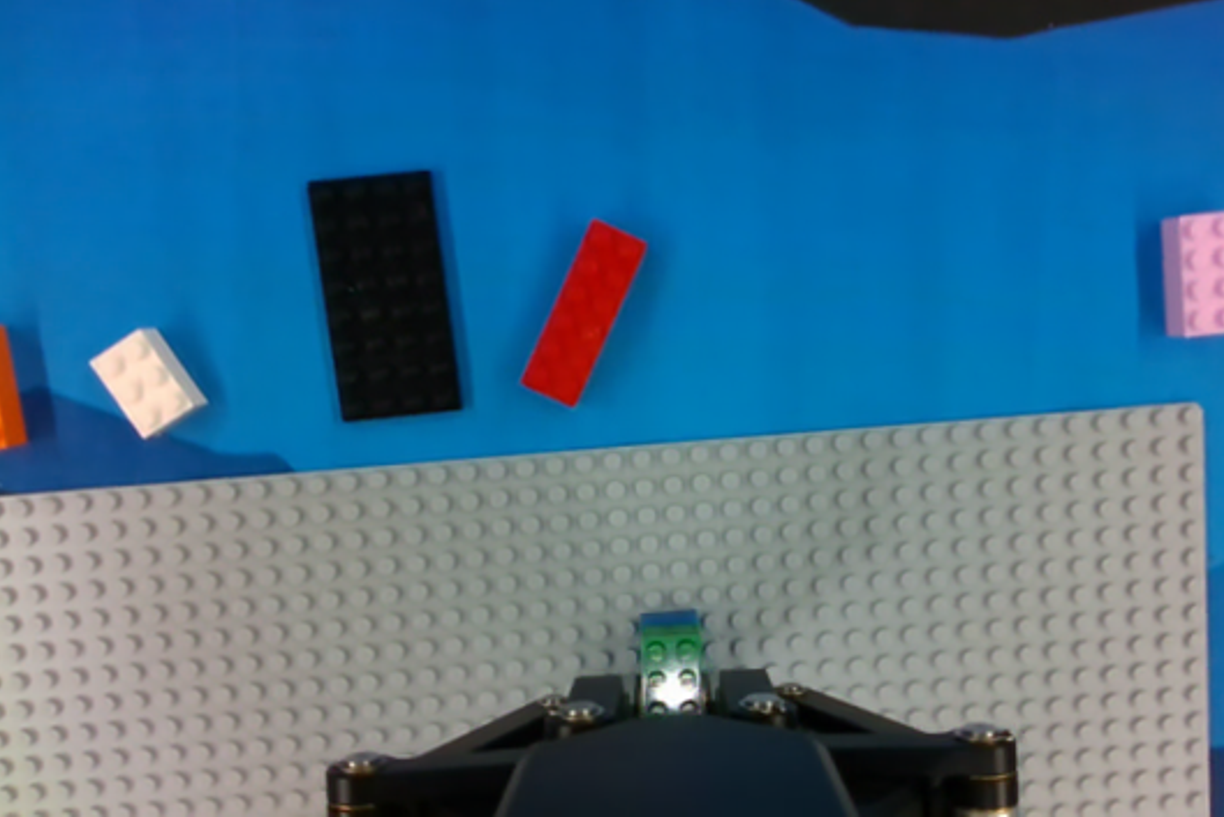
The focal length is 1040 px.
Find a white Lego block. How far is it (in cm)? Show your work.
Location: (142, 373)
Edges: (121, 342), (176, 422)
Size in pixels = √((176 − 121)² + (422 − 342)²) = 97 px
True size ≈ 2.5 cm
Depth = focal length × true size / size in pixels = 1040 × 2.5 / 97 = 26.8 cm
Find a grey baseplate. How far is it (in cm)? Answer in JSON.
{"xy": [207, 633], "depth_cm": 28.4}
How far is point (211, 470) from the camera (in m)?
0.28
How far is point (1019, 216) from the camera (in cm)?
28.4
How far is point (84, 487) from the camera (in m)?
0.28
